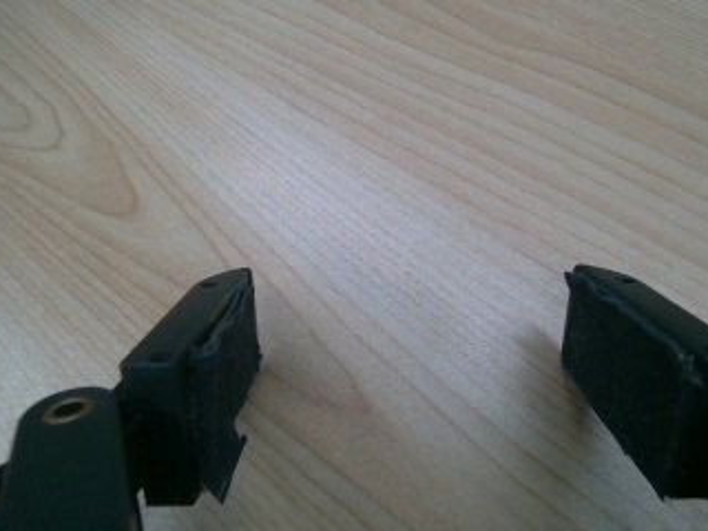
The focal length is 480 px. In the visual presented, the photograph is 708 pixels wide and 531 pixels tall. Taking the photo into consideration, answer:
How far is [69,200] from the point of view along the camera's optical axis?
132mm

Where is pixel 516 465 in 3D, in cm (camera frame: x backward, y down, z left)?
(-9.5, 4.0, -3.3)

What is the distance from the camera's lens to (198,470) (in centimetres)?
6.6

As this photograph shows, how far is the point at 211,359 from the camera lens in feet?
0.221

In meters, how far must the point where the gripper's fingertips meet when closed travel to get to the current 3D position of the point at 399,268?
0.009

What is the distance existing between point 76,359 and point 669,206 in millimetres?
152

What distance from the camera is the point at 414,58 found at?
15.8 cm

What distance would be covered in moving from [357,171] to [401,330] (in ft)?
0.160

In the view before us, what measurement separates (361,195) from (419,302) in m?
0.034

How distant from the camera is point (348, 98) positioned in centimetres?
14.9

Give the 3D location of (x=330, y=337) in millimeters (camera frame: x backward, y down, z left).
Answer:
(-110, 16, 5)

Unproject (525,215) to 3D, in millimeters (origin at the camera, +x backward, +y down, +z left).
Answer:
(-125, -13, -45)

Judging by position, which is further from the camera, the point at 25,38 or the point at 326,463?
the point at 25,38

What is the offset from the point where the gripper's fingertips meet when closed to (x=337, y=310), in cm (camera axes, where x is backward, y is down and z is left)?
(-0.1, 0.4, 1.7)

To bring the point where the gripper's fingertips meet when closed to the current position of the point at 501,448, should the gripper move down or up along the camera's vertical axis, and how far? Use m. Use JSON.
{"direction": "down", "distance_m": 0.031}

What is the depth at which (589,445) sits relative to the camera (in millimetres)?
96

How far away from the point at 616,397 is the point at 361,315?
5.6 cm

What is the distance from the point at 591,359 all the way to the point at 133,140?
133 millimetres

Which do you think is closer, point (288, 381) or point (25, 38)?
point (288, 381)

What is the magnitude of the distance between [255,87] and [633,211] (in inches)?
4.60

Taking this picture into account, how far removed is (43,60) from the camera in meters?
0.163

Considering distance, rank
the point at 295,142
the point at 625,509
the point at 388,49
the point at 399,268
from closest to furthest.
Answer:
the point at 625,509
the point at 399,268
the point at 295,142
the point at 388,49

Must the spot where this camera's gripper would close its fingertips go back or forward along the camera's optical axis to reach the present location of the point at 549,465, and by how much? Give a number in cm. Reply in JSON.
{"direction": "back", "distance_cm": 1.7}

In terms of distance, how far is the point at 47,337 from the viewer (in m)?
0.112

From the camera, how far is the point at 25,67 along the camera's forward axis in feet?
0.528

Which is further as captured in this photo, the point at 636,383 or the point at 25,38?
the point at 25,38

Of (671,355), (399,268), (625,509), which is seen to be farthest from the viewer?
(399,268)
